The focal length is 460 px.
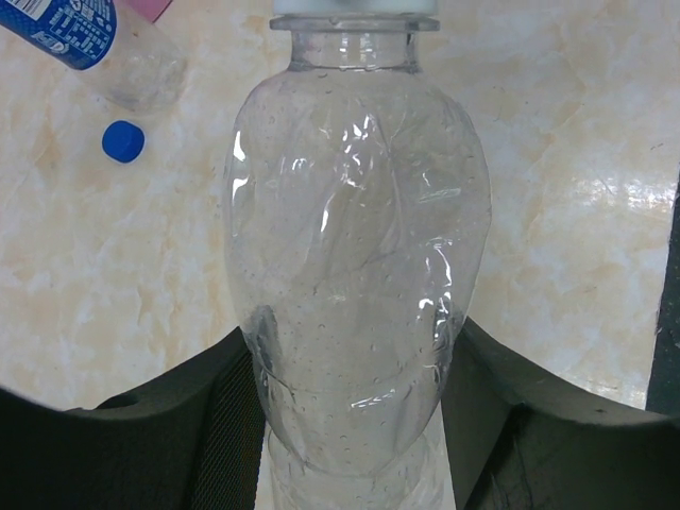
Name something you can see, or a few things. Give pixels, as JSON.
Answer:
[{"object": "clear bottle", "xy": [357, 267]}]

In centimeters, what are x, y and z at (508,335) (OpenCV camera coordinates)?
(8.8, 4.2, 23.5)

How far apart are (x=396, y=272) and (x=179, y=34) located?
354 millimetres

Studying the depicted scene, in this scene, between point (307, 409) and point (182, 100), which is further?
point (182, 100)

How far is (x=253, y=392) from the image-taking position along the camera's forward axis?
0.358 ft

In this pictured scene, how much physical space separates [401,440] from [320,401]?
2.5cm

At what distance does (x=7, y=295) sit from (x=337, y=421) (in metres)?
0.386

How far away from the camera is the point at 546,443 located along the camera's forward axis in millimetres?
67

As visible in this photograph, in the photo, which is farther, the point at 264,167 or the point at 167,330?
the point at 167,330

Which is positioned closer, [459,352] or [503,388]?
[503,388]

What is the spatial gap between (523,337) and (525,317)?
1.0 cm

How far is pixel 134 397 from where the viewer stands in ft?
0.252

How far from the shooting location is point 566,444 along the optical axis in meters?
0.060

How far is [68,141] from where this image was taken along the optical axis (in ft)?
1.262

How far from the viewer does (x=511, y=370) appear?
93 mm

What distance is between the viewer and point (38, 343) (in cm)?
35.3

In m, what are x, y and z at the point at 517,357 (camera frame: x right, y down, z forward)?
(0.040, 0.023, 0.100)

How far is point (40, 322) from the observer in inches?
14.03
